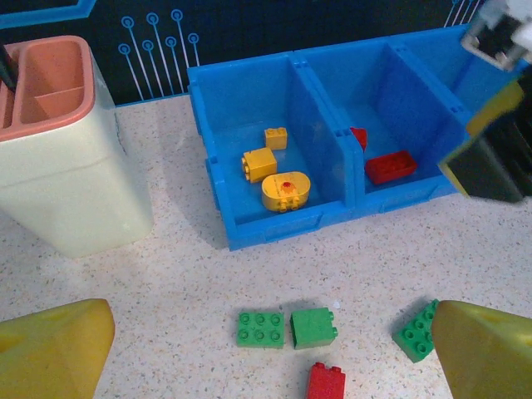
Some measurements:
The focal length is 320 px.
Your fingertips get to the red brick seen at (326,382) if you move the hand 52mm right, 212mm down and 120mm forward.
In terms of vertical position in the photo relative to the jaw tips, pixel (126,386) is further down.
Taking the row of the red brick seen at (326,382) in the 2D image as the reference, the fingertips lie above it.
